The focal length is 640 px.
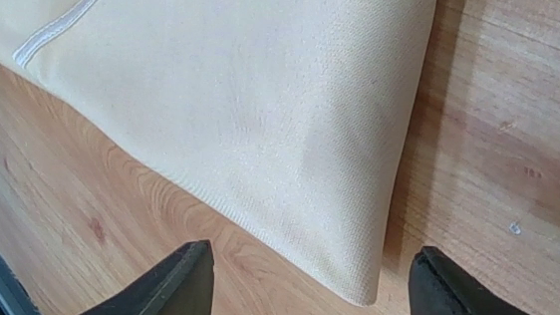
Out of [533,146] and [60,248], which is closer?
[533,146]

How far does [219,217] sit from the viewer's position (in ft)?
0.870

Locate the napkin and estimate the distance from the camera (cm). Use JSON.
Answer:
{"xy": [235, 18], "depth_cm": 23.4}

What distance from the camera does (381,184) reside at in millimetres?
188

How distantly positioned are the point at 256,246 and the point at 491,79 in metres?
0.121

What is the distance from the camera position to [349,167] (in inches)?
7.52

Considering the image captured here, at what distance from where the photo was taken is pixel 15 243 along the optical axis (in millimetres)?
463

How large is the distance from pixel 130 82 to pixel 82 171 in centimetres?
8.2

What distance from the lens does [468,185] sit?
171mm

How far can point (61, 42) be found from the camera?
0.345 meters

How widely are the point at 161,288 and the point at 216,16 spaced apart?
0.496ft

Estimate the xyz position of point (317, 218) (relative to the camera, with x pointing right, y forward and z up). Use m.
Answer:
(0.012, 0.200, -0.019)

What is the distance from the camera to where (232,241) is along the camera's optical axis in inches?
10.26

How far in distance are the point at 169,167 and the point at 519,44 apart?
6.52 inches

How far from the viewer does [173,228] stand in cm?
29.3

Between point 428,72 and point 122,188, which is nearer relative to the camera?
point 428,72

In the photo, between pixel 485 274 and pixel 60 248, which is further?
pixel 60 248

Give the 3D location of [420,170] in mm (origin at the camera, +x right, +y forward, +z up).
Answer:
(41, 183, -4)
